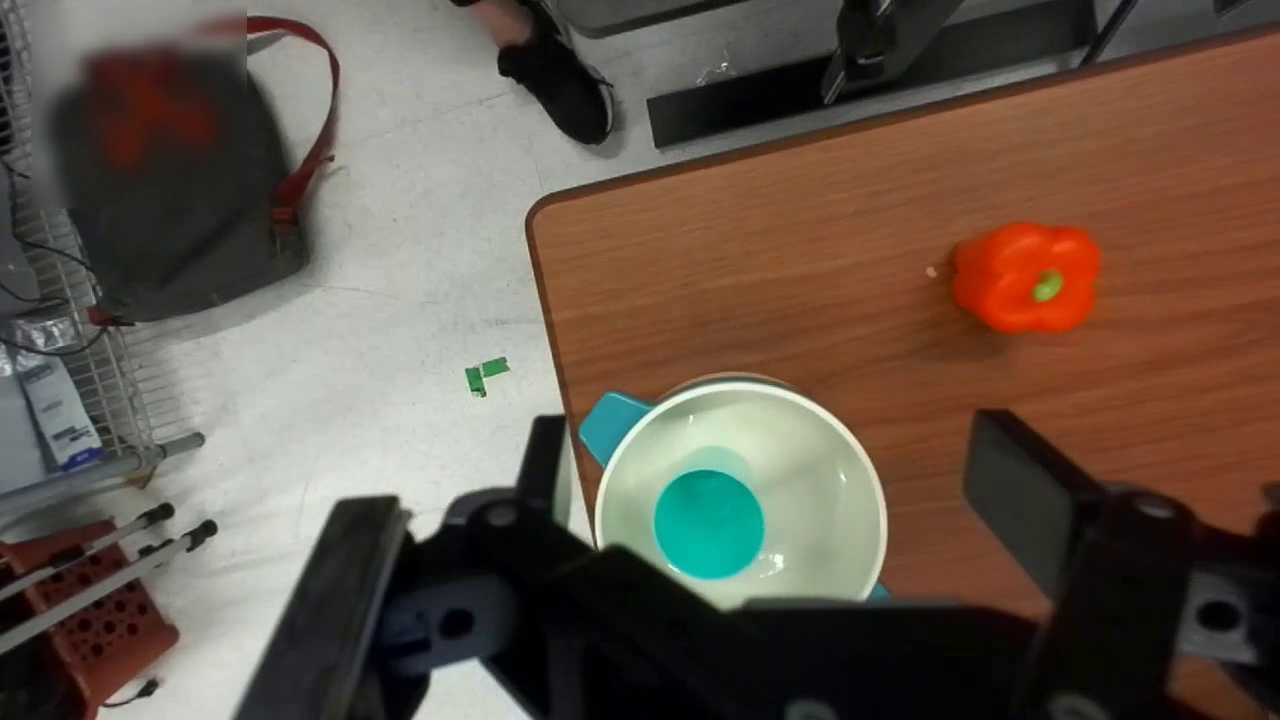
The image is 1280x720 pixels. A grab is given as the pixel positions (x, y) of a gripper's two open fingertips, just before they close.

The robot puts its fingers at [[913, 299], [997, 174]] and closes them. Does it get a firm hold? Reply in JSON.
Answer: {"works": false, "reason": "slips"}

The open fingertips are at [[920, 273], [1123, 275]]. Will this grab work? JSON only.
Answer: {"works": true}

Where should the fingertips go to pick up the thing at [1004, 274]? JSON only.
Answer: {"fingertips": [[932, 282], [1110, 271]]}

